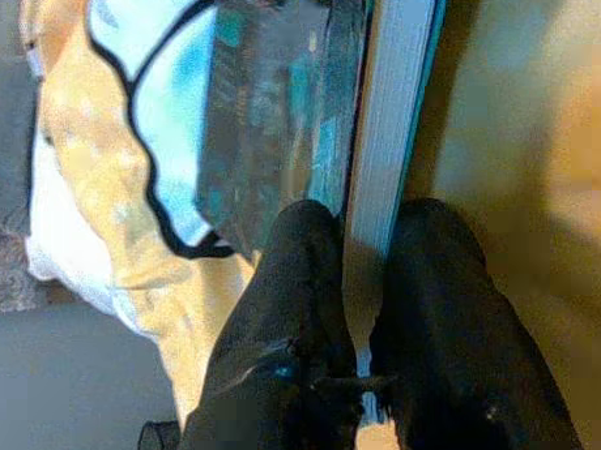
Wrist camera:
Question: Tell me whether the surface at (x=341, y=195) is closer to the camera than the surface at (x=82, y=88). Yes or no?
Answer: yes

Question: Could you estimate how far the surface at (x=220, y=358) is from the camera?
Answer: 67 mm

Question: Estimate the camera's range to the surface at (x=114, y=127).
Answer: 224 mm

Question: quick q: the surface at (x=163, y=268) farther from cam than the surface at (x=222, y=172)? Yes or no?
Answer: yes

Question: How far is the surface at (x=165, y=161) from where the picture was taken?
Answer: 203 mm

